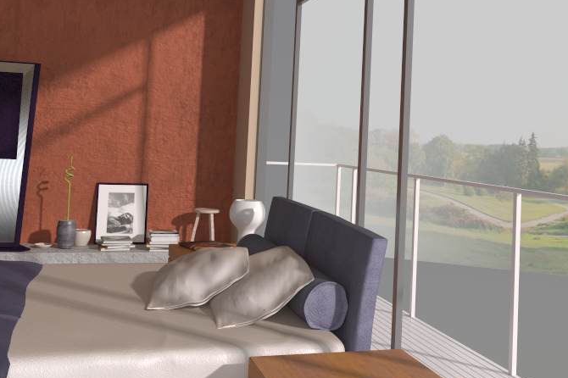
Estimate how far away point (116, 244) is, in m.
6.616
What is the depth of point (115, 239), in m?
6.610
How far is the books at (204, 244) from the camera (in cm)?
492.2
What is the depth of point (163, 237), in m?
6.705
